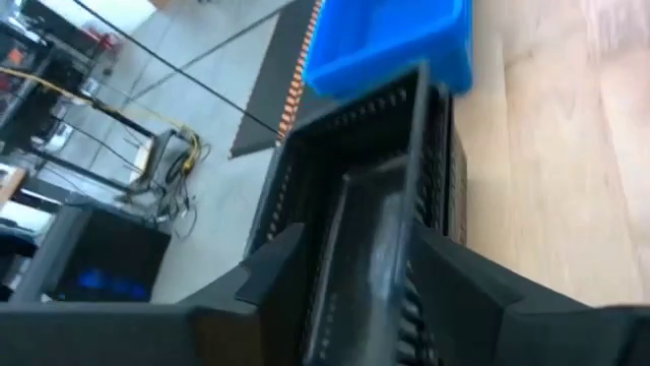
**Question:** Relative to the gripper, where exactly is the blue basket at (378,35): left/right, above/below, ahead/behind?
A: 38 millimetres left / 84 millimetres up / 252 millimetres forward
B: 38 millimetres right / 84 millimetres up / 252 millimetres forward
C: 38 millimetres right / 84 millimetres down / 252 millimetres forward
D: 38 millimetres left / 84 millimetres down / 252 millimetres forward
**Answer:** B

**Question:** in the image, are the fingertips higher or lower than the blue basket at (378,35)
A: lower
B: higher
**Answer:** A

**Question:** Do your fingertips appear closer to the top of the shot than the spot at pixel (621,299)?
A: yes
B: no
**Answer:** A

